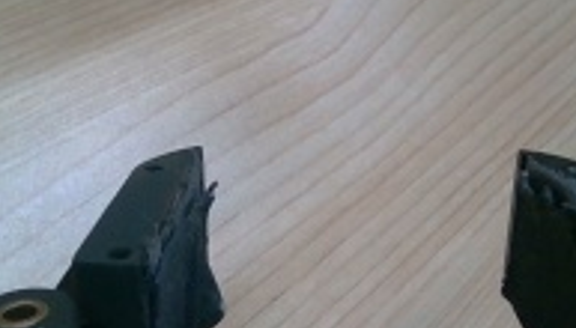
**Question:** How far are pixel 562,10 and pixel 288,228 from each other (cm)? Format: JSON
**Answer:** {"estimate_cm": 14.6}

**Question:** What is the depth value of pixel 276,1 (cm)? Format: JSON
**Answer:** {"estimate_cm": 19.0}

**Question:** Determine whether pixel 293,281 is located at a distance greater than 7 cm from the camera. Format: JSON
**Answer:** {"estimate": true}

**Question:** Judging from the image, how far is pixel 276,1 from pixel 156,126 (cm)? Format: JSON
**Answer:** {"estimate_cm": 5.6}

